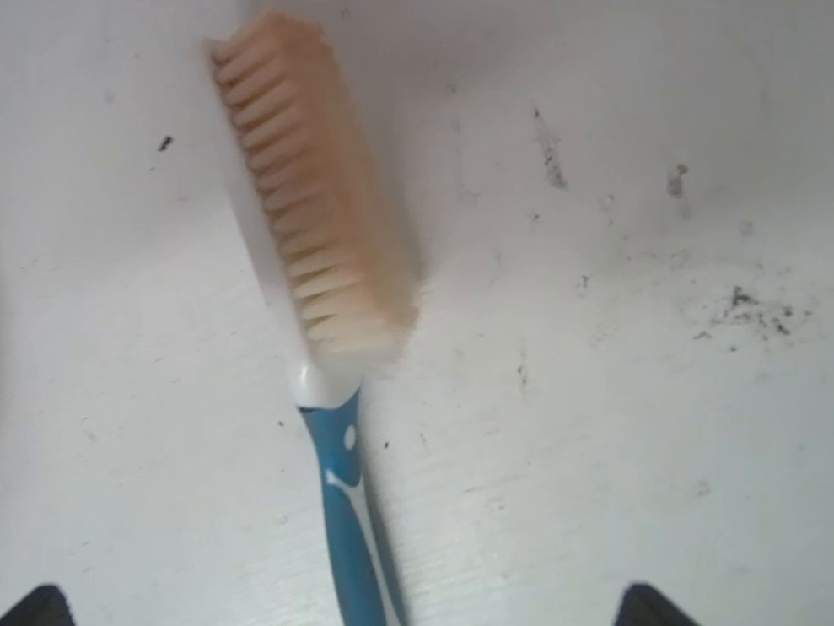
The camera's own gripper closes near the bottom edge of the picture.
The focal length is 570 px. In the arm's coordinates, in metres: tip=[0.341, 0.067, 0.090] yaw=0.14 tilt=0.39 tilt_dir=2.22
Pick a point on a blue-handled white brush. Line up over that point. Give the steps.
Blue-handled white brush: pixel (314, 207)
Spot straight below the gripper: (397, 435)
Offset right in the picture: about -0.017 m
Offset up in the picture: about 0.064 m
Picture right, in the arm's axes = (cos(yaw), sin(yaw)) = (cos(0.14), sin(0.14)) = (0.990, 0.140)
Picture up, in the arm's axes = (-sin(yaw), cos(yaw)) = (-0.140, 0.990)
Move = offset right * picture right + offset up * picture up = -0.017 * (0.990, 0.140) + 0.064 * (-0.140, 0.990) = (-0.026, 0.061) m
Target = tip + move = (0.341, 0.067) + (-0.026, 0.061) = (0.315, 0.128) m
Distance to move = sqrt((-0.026)^2 + 0.061^2) = 0.066 m
Lined up to begin with (within 0.02 m)? 0.066 >= 0.02, so no
